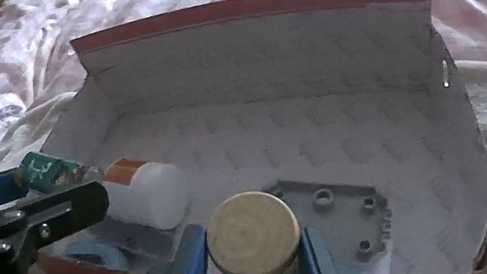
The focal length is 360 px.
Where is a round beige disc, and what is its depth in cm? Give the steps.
Location: (252, 231)
Edges: (220, 269), (285, 204)
Span in pixels = sqrt((285 - 220)**2 + (269 - 204)**2) = 92 px
Actual span ~ 3.1 cm
Depth = focal length * actual span / span in pixels = 360 * 3.1 / 92 = 12.1 cm
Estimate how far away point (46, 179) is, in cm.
16.4
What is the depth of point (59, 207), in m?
0.128
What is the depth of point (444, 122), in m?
0.208
